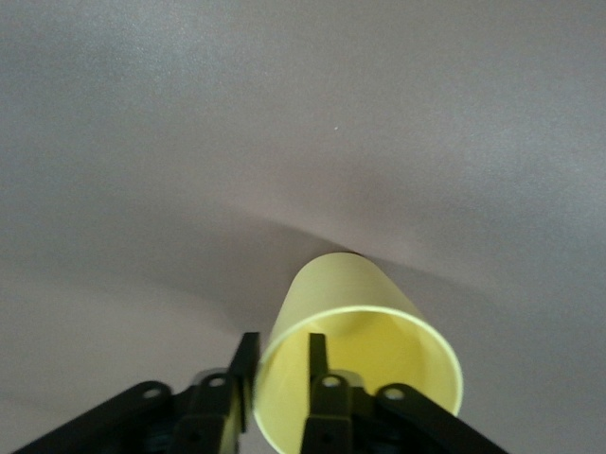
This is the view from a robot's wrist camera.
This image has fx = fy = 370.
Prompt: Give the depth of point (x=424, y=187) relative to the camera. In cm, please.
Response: 19.1

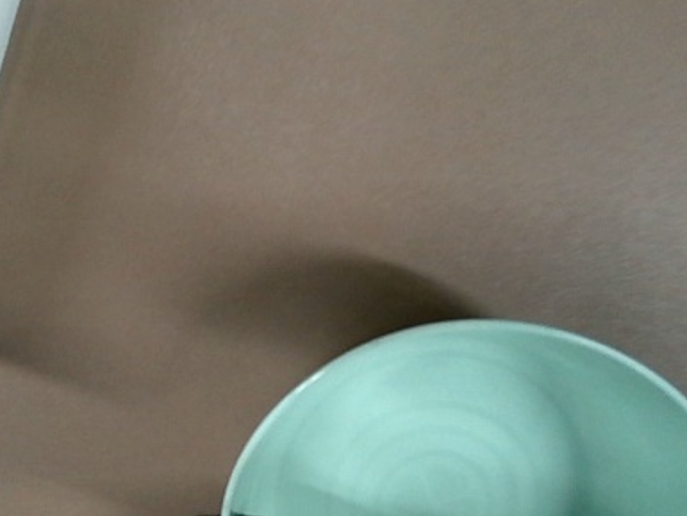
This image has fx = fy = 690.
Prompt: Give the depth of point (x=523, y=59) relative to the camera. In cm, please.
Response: 17.1

